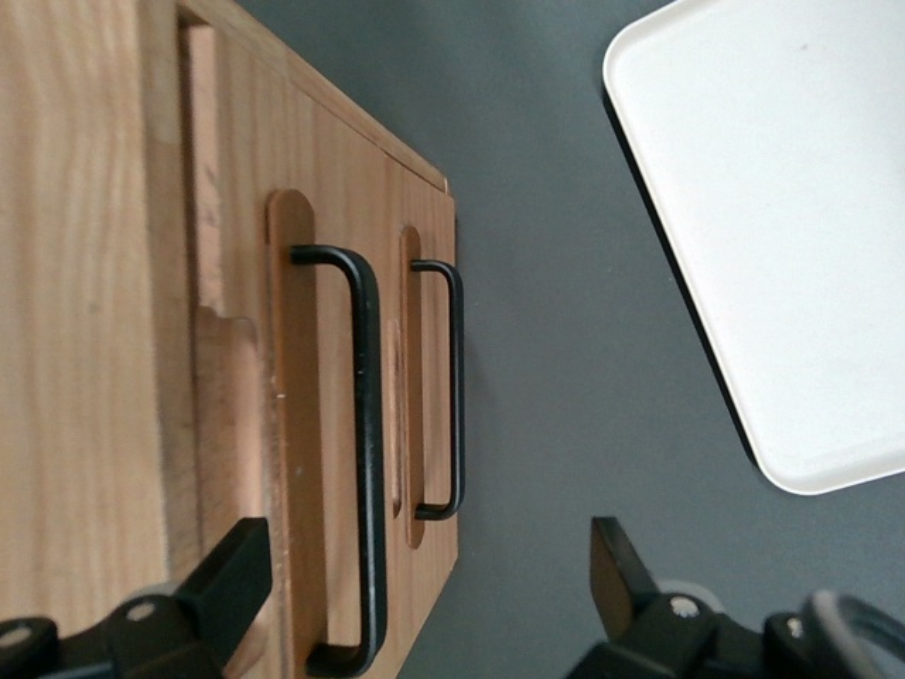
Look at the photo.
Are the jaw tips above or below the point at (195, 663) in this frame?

The jaw tips appear above the point at (195, 663) in the frame.

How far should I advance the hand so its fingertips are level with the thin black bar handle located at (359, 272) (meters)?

The thin black bar handle located at (359, 272): 0.056 m.

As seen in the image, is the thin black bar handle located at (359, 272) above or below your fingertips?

The thin black bar handle located at (359, 272) appears above the fingertips in the image.

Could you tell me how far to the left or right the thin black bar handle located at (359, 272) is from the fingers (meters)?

0.027 m to the left, roughly.

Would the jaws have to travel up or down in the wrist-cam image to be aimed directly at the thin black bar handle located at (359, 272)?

Up, toward the thin black bar handle located at (359, 272).

